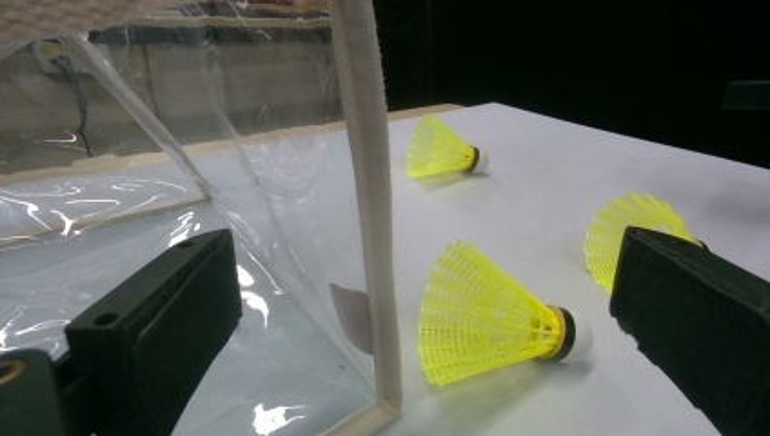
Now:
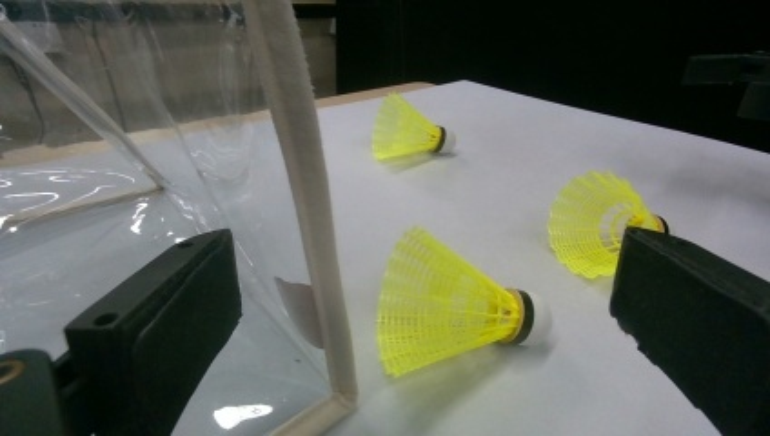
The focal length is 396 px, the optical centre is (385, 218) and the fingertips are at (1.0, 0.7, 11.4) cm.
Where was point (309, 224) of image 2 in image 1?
[371, 233]
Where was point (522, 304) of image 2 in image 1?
[562, 321]
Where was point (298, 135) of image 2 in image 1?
[370, 149]
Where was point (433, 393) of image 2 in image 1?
[474, 405]
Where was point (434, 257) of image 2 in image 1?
[476, 271]
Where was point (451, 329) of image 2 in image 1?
[492, 343]
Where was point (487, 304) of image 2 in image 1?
[529, 319]
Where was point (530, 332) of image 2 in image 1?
[571, 349]
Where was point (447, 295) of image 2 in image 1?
[489, 309]
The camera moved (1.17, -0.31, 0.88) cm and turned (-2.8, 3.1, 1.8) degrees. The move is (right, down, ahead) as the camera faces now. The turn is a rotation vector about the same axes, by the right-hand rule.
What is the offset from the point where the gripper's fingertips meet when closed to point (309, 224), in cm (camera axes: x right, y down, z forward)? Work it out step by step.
In image 1: (371, 233)
Lens distortion: small
Corrected for the turn = (371, 233) rotated by (2.8, -3.1, -1.8) degrees = (350, 214)
Shift in x = 350 − 309 = 41 px
Pixels from centre = 350 − 385 = -35 px
Depth = (focal length × move right − pixels from centre × move ahead) ÷ shift = (396 × 1.17 − (-35) × 0.88) ÷ 41 = (463.32 − (-30.8)) ÷ 41 = 494.12 ÷ 41 = 12.1 cm
Right of the camera = (x − centre x) × depth ÷ focal length = (309 − 385) × 12.1 ÷ 396 = -2.3 cm
Down from the camera = (y − centre y) × depth ÷ focal length = (224 − 218) × 12.1 ÷ 396 = 0.2 cm
From the fingertips = (right, down, depth) − fingertips = (-2.3, 0.2, 12.1) − (1.0, 0.7, 11.4) = (-3.3, -0.5, 0.7) cm
Between the fingers? maybe
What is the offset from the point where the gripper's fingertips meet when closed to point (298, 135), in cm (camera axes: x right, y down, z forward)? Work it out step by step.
In image 1: (370, 149)
Lens distortion: small
Corrected for the turn = (370, 149) rotated by (2.8, -3.1, -1.8) degrees = (346, 129)
Shift in x = 346 − 298 = 48 px
Pixels from centre = 346 − 385 = -39 px
Depth = (focal length × move right − pixels from centre × move ahead) ÷ shift = (396 × 1.17 − (-39) × 0.88) ÷ 48 = (463.32 − (-34.32)) ÷ 48 = 497.64 ÷ 48 = 10.4 cm
Right of the camera = (x − centre x) × depth ÷ focal length = (298 − 385) × 10.4 ÷ 396 = -2.3 cm
Down from the camera = (y − centre y) × depth ÷ focal length = (135 − 218) × 10.4 ÷ 396 = -2.2 cm
From the fingertips = (right, down, depth) − fingertips = (-2.3, -2.2, 10.4) − (1.0, 0.7, 11.4) = (-3.3, -2.9, -1.0) cm
Between the fingers? no
